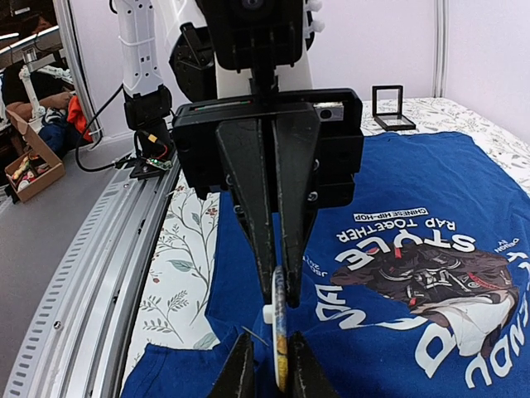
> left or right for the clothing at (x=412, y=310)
Right
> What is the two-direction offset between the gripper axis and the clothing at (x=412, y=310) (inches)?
4.8 inches right, 3.3 inches down
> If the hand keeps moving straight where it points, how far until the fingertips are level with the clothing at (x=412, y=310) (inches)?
3.1 inches
